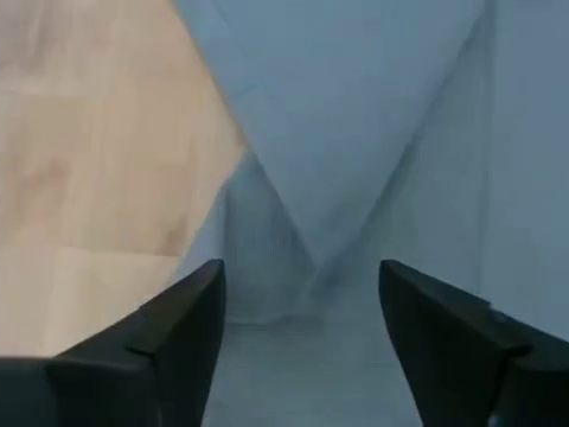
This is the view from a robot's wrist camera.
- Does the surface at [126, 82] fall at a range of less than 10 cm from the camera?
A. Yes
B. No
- B
